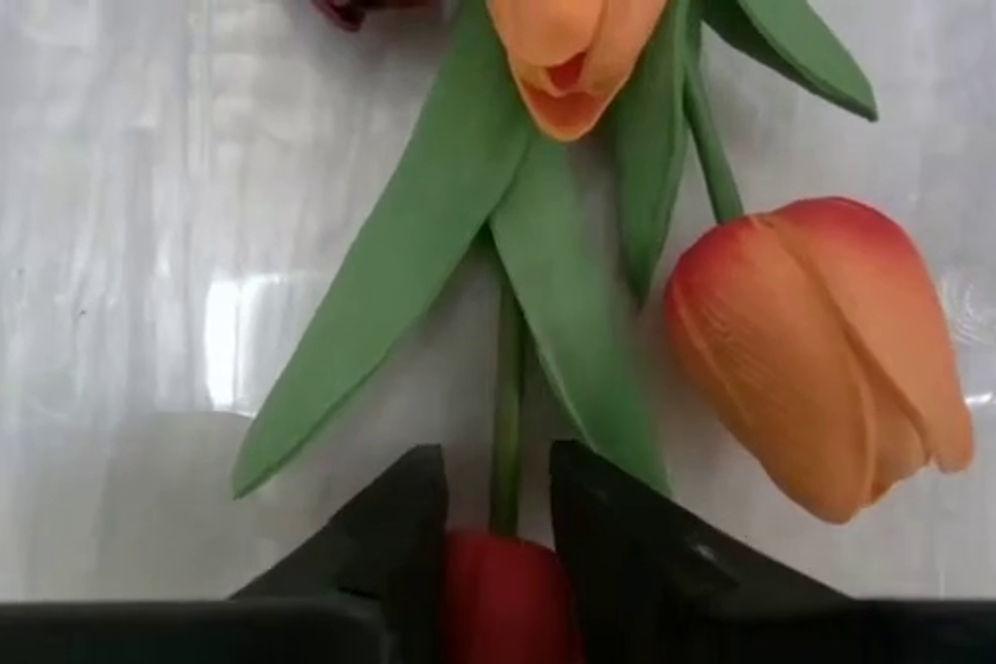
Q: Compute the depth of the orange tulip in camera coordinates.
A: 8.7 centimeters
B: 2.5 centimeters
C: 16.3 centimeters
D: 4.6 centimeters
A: A
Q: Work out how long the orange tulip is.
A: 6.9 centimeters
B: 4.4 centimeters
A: B
